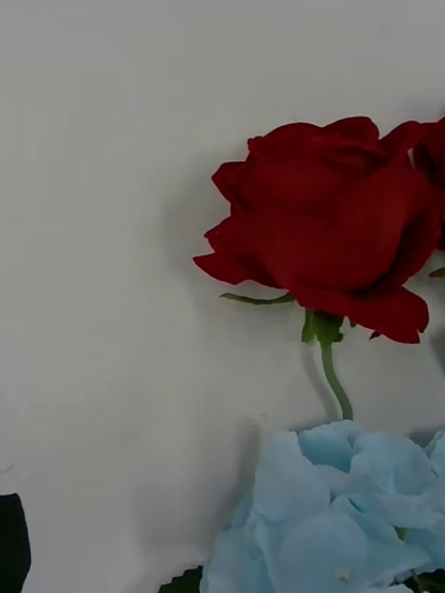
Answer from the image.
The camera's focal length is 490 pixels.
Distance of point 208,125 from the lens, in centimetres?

Roughly 20.6 centimetres.

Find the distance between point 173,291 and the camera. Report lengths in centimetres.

Roughly 20.8 centimetres.

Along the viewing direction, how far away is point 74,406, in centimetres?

Roughly 20.7 centimetres.

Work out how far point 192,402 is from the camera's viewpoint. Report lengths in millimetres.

Roughly 212 millimetres.

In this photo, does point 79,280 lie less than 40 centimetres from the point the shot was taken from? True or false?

True.

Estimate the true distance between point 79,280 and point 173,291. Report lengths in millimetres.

Roughly 39 millimetres.

